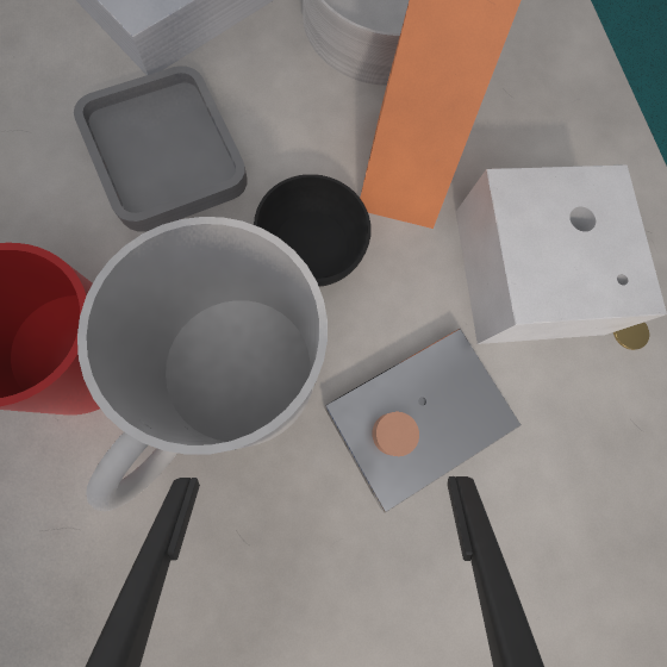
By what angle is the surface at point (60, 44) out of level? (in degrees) approx. 0°
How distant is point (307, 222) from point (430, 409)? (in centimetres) approx. 14 centimetres
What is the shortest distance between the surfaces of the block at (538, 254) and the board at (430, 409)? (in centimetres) approx. 1 centimetre
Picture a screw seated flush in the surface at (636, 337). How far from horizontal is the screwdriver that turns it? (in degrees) approx. 90°
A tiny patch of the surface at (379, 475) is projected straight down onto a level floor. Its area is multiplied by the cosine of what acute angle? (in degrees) approx. 0°
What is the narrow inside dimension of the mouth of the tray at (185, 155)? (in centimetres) approx. 7 centimetres
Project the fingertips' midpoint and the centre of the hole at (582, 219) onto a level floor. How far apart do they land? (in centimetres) approx. 19 centimetres
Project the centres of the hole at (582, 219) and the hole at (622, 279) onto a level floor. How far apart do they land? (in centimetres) approx. 4 centimetres
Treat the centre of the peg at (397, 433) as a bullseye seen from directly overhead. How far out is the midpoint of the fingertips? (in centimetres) approx. 5 centimetres
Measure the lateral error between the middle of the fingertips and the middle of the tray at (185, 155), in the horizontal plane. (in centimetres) approx. 21 centimetres
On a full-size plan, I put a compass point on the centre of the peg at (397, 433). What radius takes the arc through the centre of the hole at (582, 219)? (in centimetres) approx. 15 centimetres
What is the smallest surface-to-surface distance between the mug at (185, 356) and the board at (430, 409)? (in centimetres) approx. 1 centimetre
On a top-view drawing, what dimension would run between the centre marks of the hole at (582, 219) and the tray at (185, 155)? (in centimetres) approx. 25 centimetres
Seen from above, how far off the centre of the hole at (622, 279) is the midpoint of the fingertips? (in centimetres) approx. 19 centimetres
